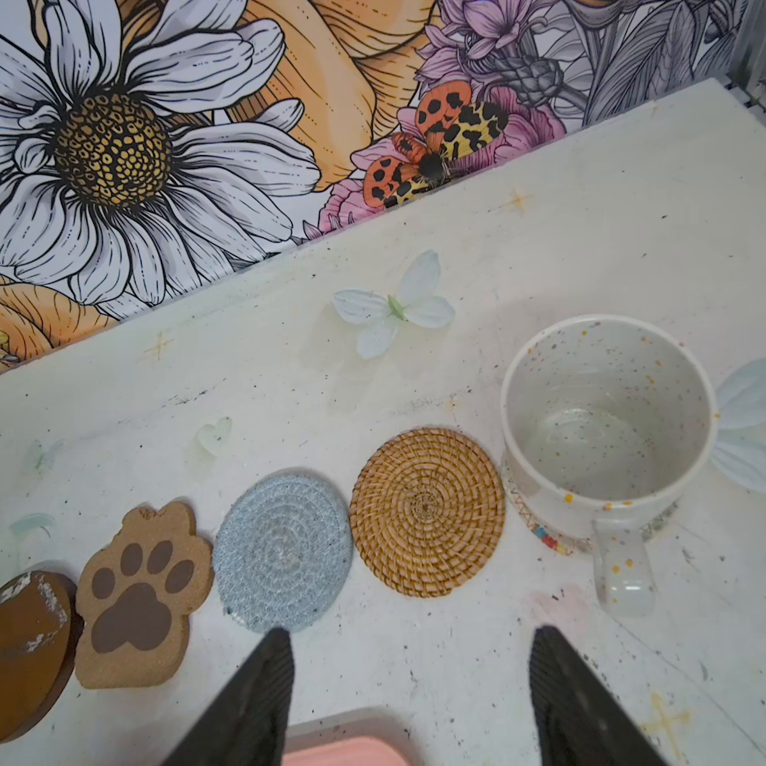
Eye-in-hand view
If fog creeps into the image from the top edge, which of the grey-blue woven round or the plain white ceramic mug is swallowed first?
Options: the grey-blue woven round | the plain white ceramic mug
the plain white ceramic mug
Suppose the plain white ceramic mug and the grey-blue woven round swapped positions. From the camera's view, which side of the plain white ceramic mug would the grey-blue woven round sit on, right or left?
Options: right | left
right
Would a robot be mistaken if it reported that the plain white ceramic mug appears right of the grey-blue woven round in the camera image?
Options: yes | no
no
